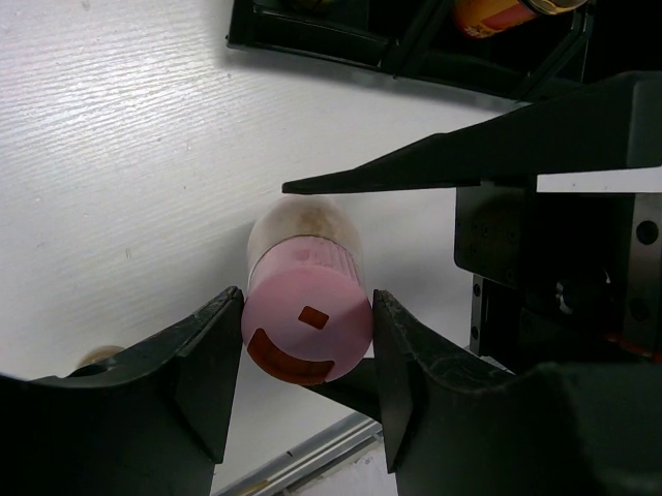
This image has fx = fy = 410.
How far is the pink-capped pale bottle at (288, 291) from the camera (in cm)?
13.9
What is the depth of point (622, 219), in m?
0.12
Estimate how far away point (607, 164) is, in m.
0.09
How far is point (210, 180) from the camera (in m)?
0.28
